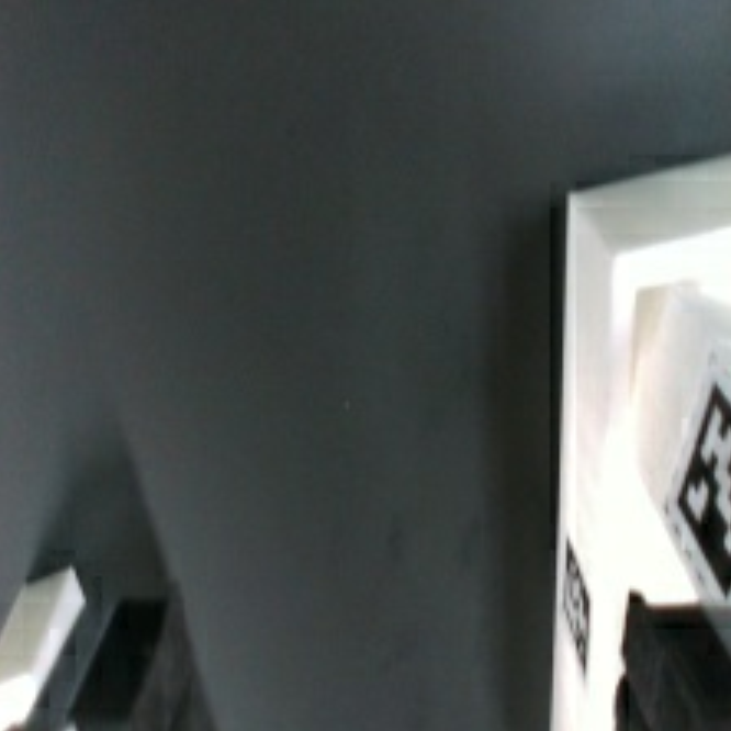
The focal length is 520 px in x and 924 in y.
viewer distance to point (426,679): 217mm.
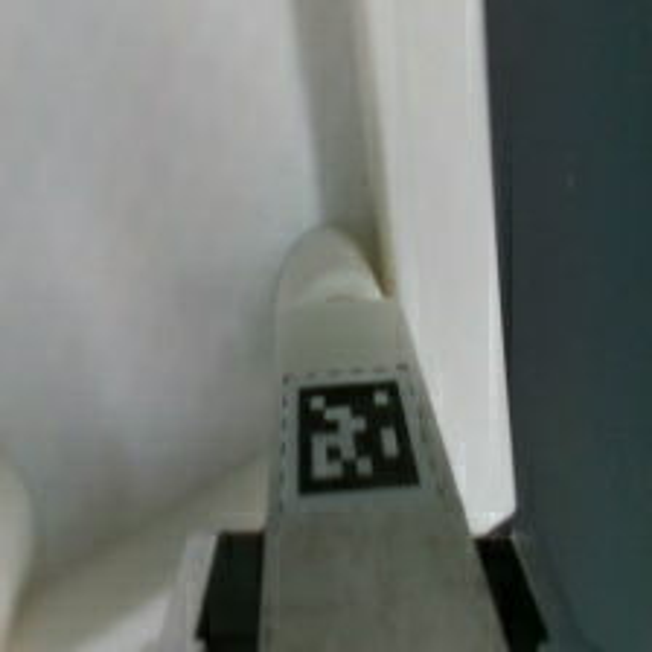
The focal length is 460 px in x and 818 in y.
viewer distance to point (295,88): 134mm.
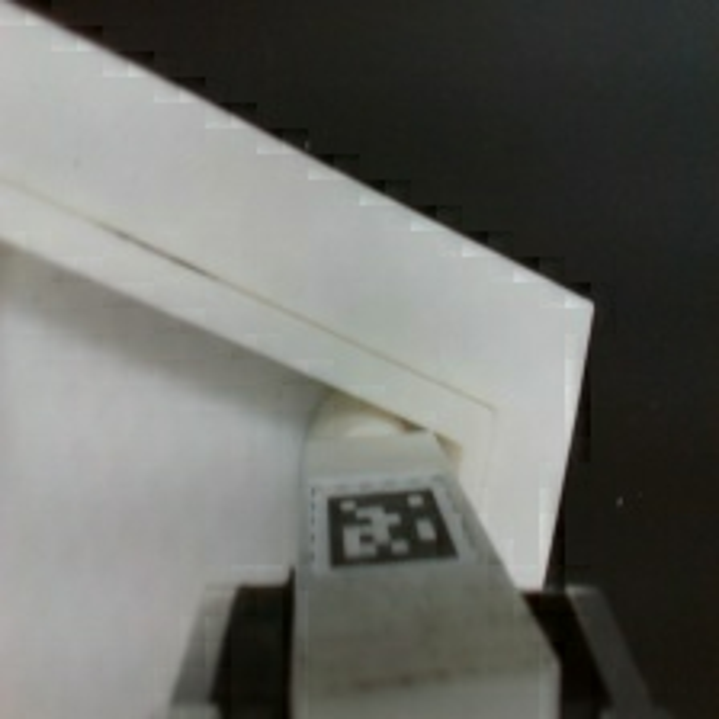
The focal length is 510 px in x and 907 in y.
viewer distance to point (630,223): 157mm.
